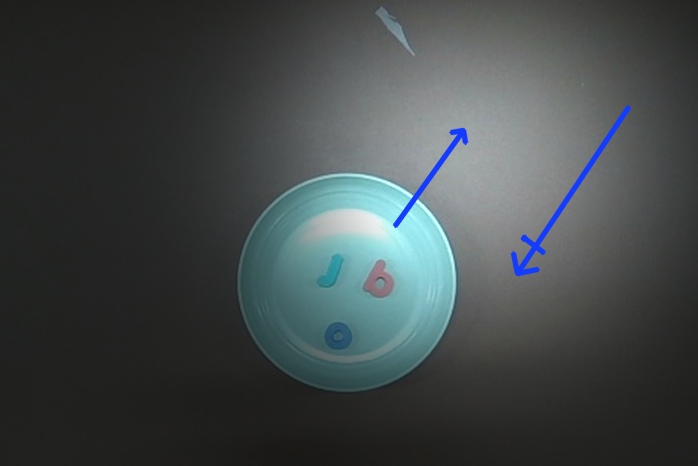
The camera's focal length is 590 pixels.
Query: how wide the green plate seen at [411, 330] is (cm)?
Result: 19.7
